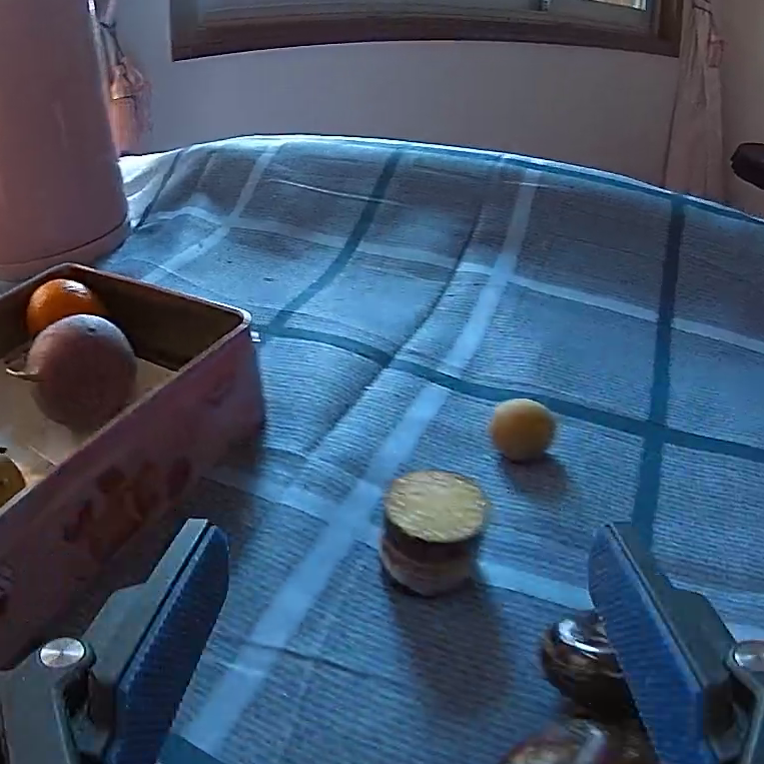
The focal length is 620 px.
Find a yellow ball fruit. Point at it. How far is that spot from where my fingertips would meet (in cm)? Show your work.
Where the fingertips would meet: pixel (410, 536), depth ≈ 12.9 cm
Yellow ball fruit: pixel (522, 430), depth ≈ 24.6 cm
Forward = object depth − fingertip depth = 24.6 − 12.9 = 11.7 cm
Right of the fingertips ≈ 4.6 cm
Down from the fingertips ≈ -1.1 cm
Straight-line distance = √(forward² + right² + down²) = √(11.7² + 4.6² + (-1.1)²) = 12.6 cm
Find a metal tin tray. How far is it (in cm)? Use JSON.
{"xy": [159, 440], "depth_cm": 21.2}
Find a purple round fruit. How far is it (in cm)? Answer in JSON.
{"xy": [84, 369], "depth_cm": 23.6}
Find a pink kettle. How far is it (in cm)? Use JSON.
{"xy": [9, 139], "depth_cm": 35.6}
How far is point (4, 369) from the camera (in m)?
0.281
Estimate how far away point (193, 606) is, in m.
0.094
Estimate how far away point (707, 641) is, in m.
0.075
